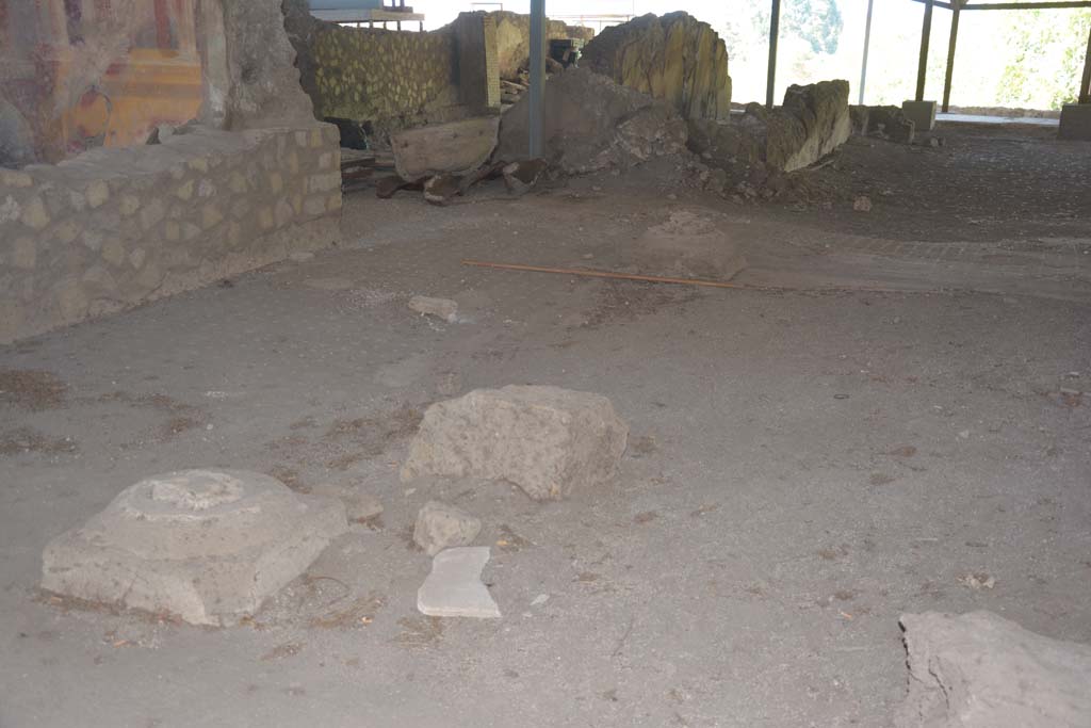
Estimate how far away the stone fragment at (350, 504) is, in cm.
417.6
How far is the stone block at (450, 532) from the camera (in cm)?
391.6
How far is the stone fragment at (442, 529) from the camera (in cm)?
391.6
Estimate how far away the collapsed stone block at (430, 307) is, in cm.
699.6
